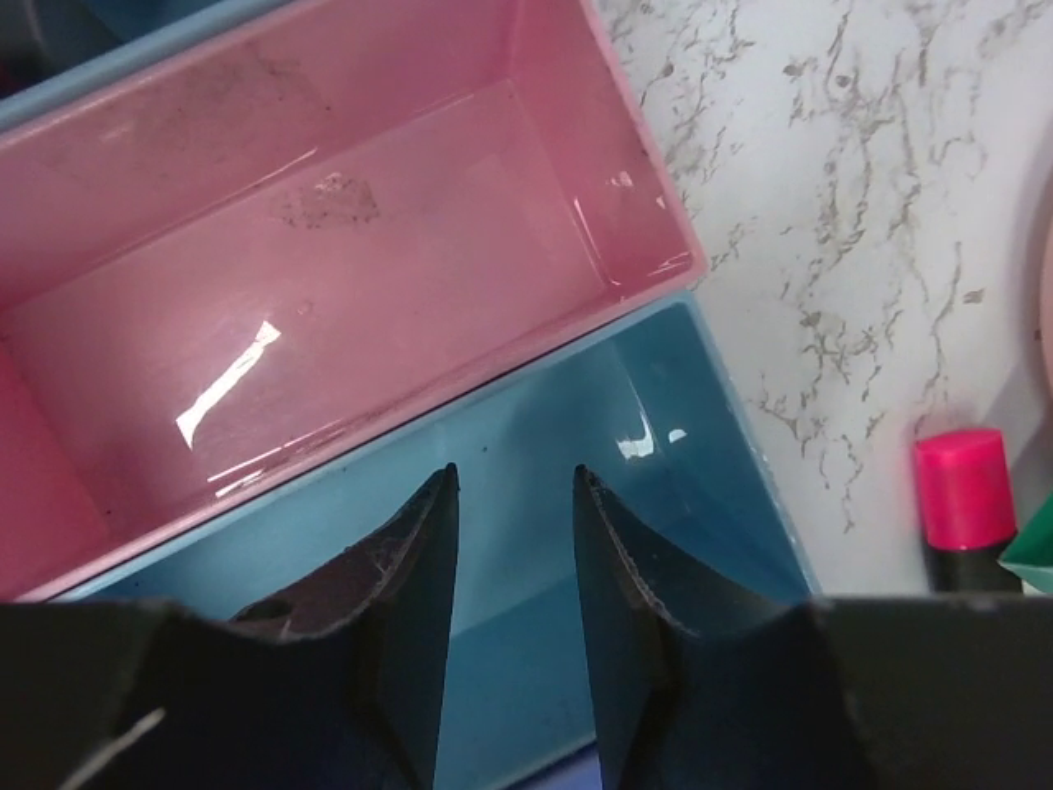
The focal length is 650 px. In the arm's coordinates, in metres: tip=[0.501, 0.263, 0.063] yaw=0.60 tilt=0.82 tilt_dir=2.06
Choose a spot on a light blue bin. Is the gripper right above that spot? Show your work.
Light blue bin: at (634, 402)
Spot straight below the gripper: (500, 459)
Gap right in the image ≈ 0.040 m
Gap up in the image ≈ 0.016 m
Image right, in the arm's axes = (cos(yaw), sin(yaw)) = (cos(0.60), sin(0.60)) = (0.825, 0.565)
Image up, in the arm's axes = (-sin(yaw), cos(yaw)) = (-0.565, 0.825)
Move = gap right × image right + gap up × image up = 0.040 × (0.825, 0.565) + 0.016 × (-0.565, 0.825) = (0.024, 0.036) m
New position = tip + move = (0.501, 0.263) + (0.024, 0.036) = (0.525, 0.299) m
Length of the move = √(0.024² + 0.036²) = 0.043 m
Lined up (within 0.02 m)? 0.043 ≥ 0.02, so no
